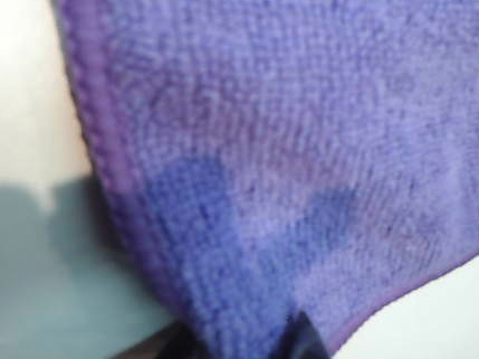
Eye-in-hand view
How far should the hand move laterally to line up with the cloth @ (354, 69) in cm? Answer in JSON. Positive means right.
Answer:
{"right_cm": 2.0}
I need the approach-axis distance from the fingertips to the cloth @ (354, 69). Use cm. Answer in JSON.
Answer:
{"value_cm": 1.9}
